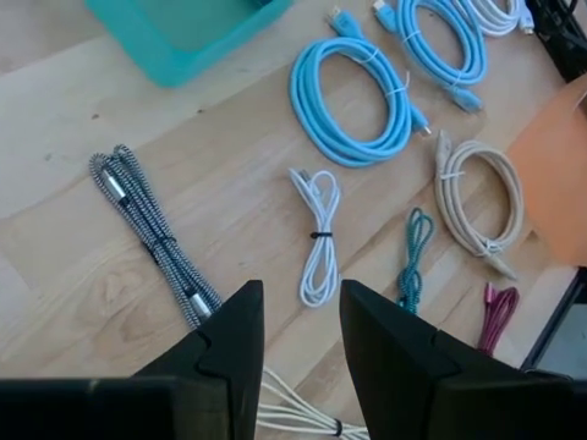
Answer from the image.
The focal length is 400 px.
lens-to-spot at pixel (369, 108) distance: 0.433 metres
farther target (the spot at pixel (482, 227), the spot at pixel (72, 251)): the spot at pixel (482, 227)
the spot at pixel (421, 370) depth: 0.063 metres
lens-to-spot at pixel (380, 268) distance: 0.399 metres
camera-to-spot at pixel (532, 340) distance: 0.486 metres
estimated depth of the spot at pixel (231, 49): 0.364 metres
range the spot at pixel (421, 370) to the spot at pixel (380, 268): 0.343 metres
